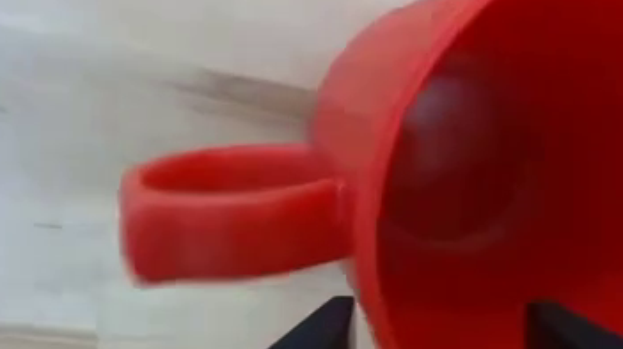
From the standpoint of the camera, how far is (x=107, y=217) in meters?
0.163

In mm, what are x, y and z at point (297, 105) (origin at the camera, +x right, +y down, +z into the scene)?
(-3, -19, 165)

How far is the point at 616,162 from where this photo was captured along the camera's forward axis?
0.447ft

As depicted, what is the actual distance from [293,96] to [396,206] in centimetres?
4.2

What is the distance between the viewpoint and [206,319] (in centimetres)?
17.1

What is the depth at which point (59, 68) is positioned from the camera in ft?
0.516

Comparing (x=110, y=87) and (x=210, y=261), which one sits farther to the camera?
(x=110, y=87)

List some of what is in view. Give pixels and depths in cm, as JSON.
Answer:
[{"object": "red mug", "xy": [581, 172], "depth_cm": 14.9}]

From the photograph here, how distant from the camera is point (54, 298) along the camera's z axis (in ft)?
0.539

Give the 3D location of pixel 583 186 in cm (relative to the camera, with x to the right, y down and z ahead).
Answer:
(7.4, 0.3, 14.9)

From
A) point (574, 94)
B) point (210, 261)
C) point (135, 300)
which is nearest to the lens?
point (210, 261)

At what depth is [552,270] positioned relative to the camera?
146 millimetres

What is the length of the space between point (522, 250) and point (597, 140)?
38mm

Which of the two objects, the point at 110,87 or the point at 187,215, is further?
the point at 110,87

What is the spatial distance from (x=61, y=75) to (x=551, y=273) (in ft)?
0.447

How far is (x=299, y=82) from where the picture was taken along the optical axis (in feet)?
0.540

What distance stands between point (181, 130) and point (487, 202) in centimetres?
8.8

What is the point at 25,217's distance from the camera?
0.160 metres
